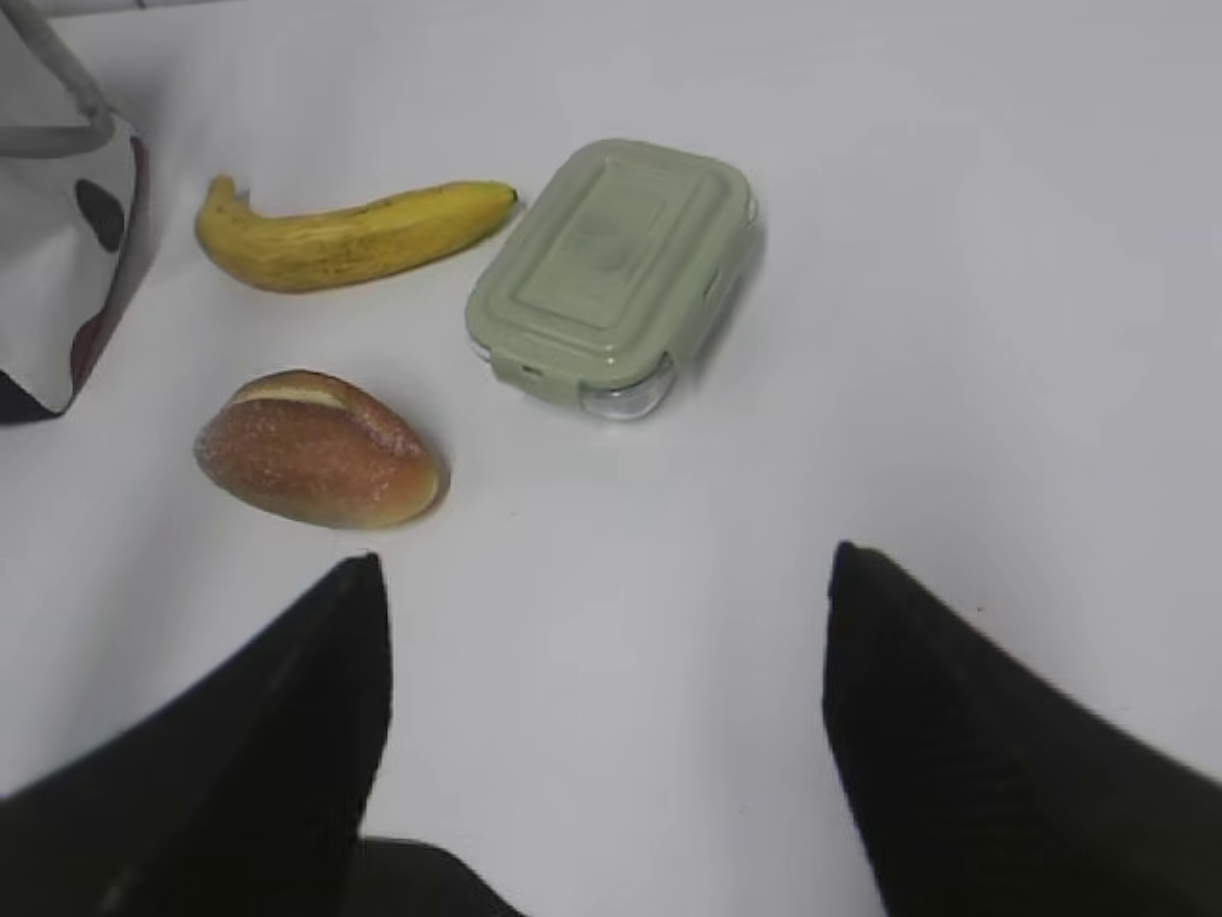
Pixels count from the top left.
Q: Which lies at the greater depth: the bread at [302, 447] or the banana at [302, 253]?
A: the banana
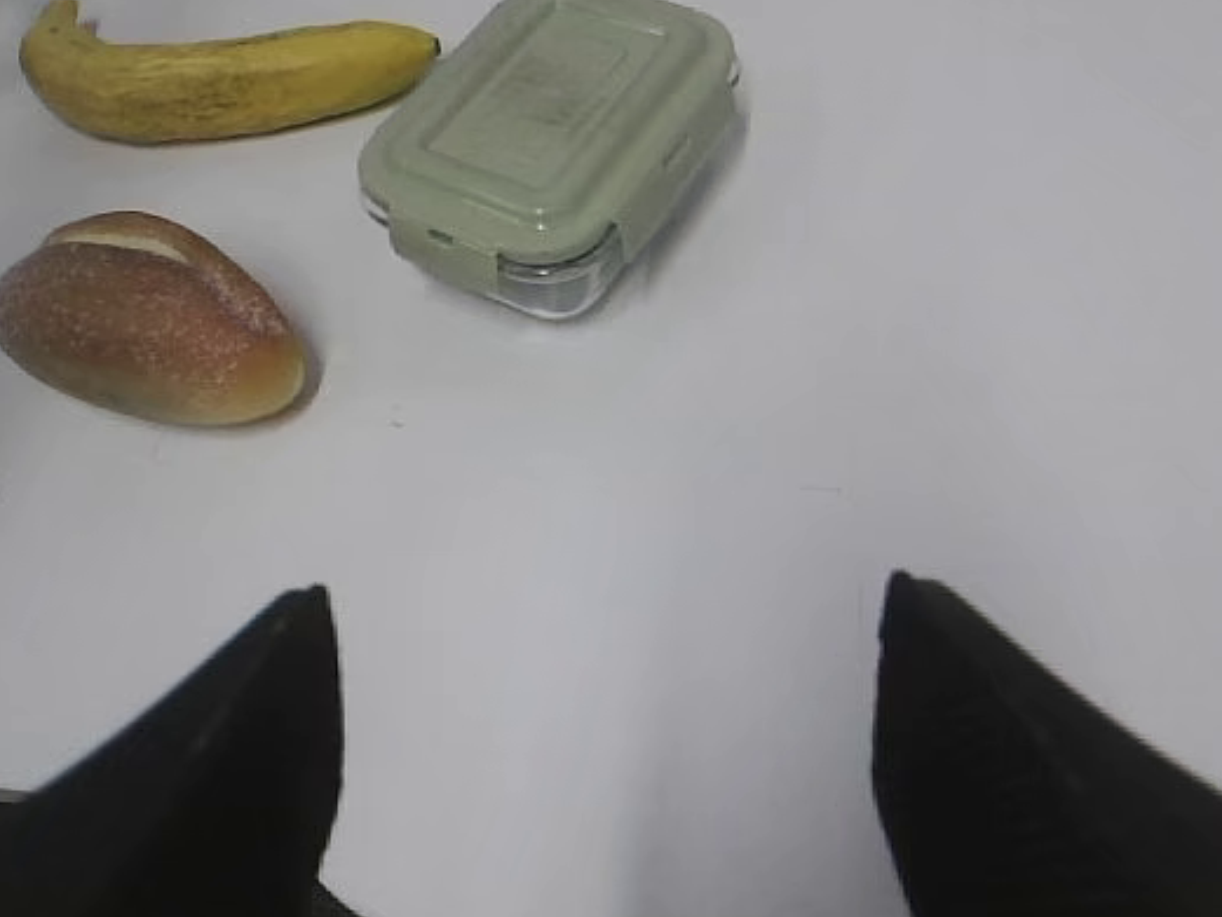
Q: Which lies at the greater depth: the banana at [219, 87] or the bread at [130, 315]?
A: the banana
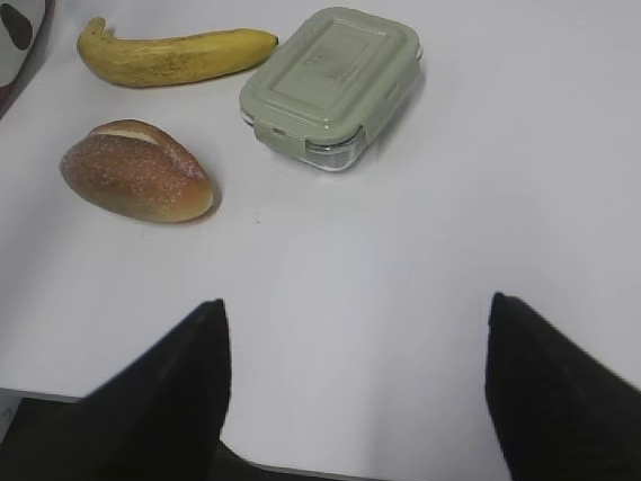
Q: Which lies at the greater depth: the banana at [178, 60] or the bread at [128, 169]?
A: the banana
